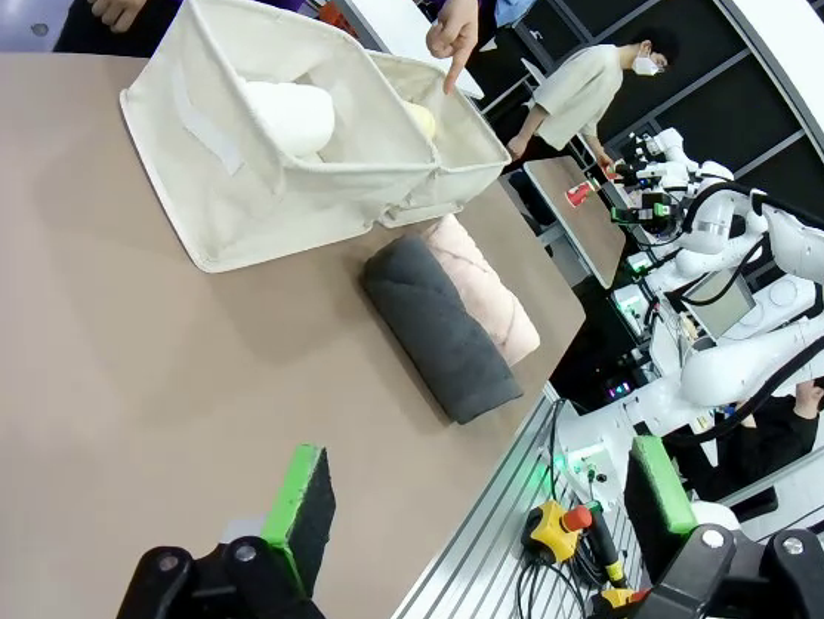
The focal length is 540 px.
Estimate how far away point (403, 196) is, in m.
0.63
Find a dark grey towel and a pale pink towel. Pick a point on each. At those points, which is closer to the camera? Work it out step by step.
Dark grey towel: pixel (462, 365), depth ≈ 55.2 cm
Pale pink towel: pixel (491, 304), depth ≈ 69.1 cm
Depths: 55.2 < 69.1
Closer to the camera: dark grey towel
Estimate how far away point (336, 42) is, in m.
0.59
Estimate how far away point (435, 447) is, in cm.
54.1
